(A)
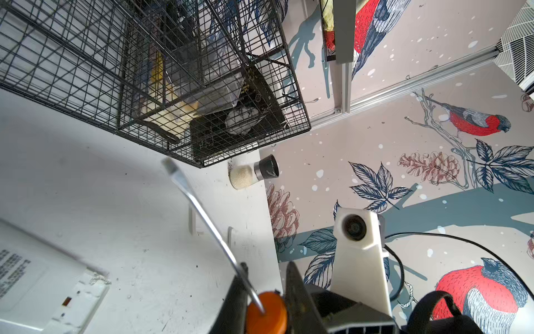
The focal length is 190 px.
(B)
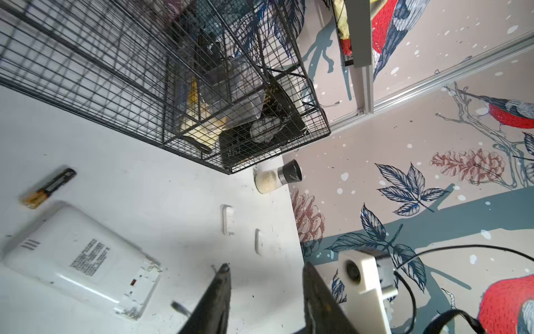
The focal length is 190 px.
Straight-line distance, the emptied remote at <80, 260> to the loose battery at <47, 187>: 0.071 m.
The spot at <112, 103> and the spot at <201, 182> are 0.178 m apart.
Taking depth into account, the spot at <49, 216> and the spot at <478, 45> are 1.108 m apart.
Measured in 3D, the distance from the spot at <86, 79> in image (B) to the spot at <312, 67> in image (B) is 0.566 m.
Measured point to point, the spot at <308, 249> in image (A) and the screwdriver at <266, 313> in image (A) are 0.738 m apart.
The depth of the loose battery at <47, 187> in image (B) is 0.175 m.
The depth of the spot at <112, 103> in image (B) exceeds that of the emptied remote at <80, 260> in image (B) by 0.087 m.
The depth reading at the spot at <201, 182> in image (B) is 0.366 m.
